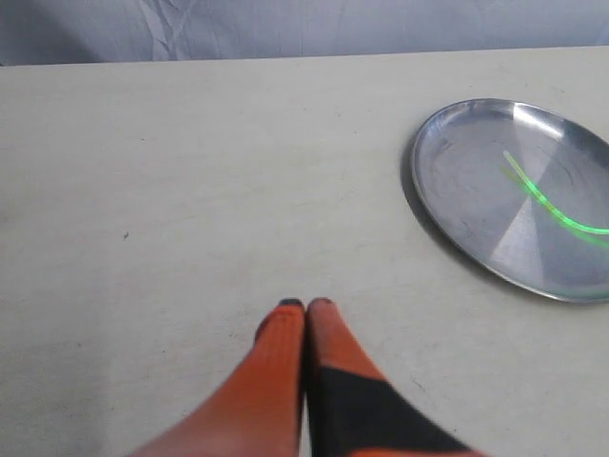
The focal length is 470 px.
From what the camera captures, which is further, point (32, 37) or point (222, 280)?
point (32, 37)

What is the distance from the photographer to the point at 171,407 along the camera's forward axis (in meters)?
0.319

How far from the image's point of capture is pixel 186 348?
13.56 inches

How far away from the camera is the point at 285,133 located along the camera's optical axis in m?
0.500

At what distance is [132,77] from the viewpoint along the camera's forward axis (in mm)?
518

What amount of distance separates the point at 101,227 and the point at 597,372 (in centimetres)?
42.4

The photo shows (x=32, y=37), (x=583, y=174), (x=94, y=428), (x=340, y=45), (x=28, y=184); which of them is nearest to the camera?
(x=94, y=428)

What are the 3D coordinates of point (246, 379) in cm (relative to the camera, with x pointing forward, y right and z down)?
(7.8, -0.9, 2.9)

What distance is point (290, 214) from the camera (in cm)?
43.4

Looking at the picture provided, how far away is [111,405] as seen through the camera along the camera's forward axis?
315 mm

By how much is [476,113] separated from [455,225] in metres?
0.174

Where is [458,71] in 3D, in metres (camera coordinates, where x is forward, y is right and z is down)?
(0.619, 0.204, -0.178)

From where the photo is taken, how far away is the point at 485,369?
1.211 ft

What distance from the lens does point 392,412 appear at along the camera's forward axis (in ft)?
0.230

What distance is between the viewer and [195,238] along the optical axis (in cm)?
40.3

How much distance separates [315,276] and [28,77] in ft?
1.204

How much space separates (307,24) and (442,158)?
31.7 cm

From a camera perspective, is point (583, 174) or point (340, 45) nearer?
point (583, 174)

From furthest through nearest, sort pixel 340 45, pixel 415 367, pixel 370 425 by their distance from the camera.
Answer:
pixel 340 45, pixel 415 367, pixel 370 425

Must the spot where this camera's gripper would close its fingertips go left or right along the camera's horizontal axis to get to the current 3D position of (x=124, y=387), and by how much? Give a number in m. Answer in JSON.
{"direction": "left", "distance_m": 0.123}

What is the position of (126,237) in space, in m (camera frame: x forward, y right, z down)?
(0.396, -0.148, 0.025)

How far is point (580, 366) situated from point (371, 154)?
0.266 metres

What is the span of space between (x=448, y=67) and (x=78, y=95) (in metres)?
0.450

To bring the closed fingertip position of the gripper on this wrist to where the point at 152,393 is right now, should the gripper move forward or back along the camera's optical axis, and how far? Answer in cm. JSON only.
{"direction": "forward", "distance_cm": 20.3}

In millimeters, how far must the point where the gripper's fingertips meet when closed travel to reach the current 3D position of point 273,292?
267

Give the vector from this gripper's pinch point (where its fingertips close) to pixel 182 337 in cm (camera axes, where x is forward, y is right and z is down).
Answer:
(23.0, -9.1, 6.5)

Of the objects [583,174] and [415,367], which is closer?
[415,367]
